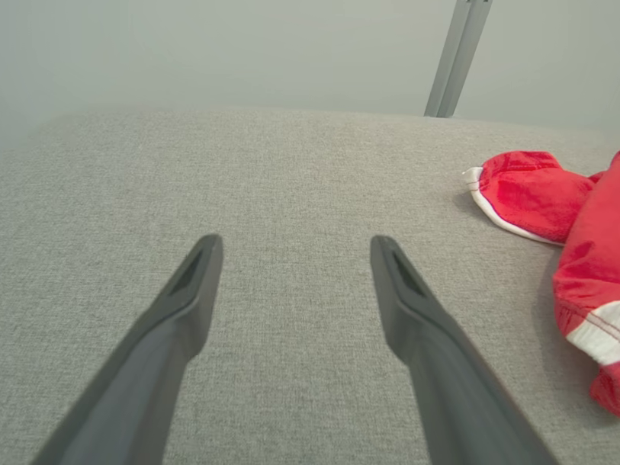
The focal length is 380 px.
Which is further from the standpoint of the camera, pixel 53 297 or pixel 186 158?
pixel 186 158

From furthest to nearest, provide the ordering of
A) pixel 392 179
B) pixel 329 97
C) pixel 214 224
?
1. pixel 329 97
2. pixel 392 179
3. pixel 214 224

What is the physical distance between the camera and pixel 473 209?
0.304 m

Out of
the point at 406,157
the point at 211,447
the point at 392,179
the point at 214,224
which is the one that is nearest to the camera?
the point at 211,447

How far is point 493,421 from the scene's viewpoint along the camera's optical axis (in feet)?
0.196

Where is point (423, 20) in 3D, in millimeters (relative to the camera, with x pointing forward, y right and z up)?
(695, 211, 396)

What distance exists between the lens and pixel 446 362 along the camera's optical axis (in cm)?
7.0

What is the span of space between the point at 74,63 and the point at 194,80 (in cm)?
22.7

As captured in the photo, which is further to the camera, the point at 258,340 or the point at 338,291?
the point at 338,291

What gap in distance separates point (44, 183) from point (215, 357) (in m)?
0.226

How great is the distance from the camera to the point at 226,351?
0.634ft

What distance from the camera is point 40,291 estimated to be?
207 millimetres

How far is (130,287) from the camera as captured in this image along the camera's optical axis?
0.215m

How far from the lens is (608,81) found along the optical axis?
81.7 cm

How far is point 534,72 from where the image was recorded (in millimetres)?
790

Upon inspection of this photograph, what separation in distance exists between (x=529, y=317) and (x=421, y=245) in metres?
0.077

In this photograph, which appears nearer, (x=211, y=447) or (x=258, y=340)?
(x=211, y=447)

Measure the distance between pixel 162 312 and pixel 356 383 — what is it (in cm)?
13.9

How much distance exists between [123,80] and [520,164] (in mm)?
703

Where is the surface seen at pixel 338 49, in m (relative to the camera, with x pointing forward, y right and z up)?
(0.712, 0.054, 0.351)

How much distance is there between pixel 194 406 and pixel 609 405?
19.8cm

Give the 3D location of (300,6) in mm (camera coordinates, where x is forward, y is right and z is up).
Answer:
(656, -17, 406)

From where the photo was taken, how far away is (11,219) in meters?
0.254
